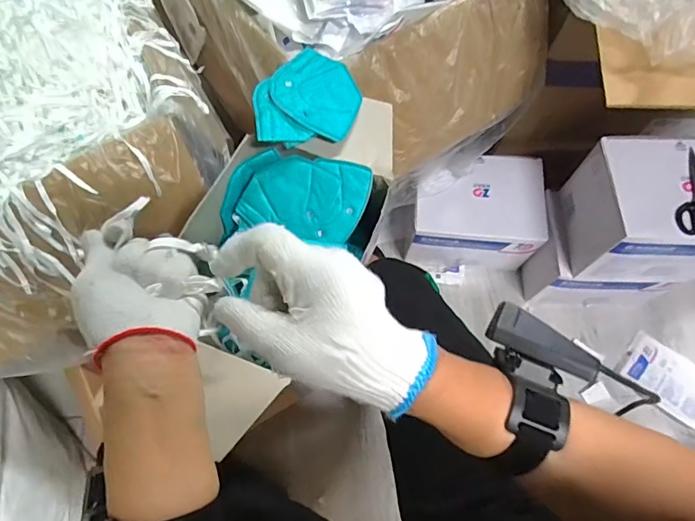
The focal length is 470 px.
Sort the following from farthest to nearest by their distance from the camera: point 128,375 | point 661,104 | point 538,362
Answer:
1. point 661,104
2. point 538,362
3. point 128,375

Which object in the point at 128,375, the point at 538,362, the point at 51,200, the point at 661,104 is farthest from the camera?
the point at 661,104

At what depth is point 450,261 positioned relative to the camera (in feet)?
3.710

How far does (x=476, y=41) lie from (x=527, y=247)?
46.4cm

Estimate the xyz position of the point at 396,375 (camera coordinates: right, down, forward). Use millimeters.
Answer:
(30, 71, 290)

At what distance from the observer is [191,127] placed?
0.618m

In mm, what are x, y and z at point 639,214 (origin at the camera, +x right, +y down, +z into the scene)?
(476, -75, 797)

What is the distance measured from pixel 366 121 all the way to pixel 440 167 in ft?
1.432

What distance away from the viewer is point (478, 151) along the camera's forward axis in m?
0.970

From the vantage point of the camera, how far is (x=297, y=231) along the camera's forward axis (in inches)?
23.37

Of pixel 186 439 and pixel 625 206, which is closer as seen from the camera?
pixel 186 439

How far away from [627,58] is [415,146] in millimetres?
294

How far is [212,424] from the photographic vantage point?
468 millimetres

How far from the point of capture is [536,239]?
3.248 feet

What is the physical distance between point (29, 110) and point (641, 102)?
2.526 ft

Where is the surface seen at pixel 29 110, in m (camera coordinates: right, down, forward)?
(-0.389, -0.183, 0.551)

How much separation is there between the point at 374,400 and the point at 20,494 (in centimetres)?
74.4

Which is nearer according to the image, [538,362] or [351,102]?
[538,362]

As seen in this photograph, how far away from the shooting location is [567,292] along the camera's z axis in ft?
3.659

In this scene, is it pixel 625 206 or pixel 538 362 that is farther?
pixel 625 206

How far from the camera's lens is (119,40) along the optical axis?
645 millimetres

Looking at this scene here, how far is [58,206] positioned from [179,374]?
41.1cm

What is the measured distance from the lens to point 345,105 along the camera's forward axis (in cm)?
59.1
